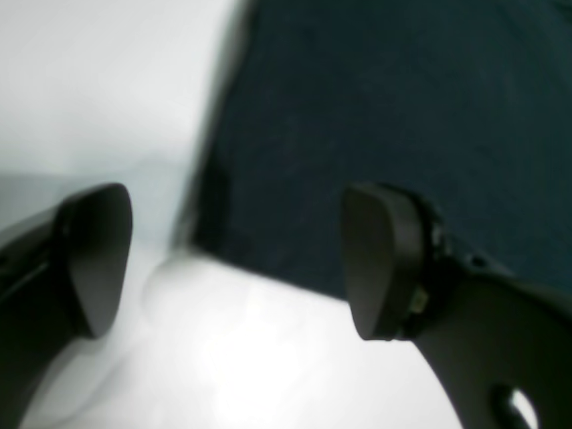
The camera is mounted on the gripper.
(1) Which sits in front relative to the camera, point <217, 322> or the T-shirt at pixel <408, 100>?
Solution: Point <217, 322>.
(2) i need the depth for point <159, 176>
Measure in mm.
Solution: 124 mm.
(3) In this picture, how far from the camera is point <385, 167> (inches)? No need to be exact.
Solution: 7 in.
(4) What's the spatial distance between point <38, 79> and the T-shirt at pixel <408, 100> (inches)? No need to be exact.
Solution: 7 in.
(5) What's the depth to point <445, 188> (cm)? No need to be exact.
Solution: 20 cm.
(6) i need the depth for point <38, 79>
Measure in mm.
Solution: 104 mm.
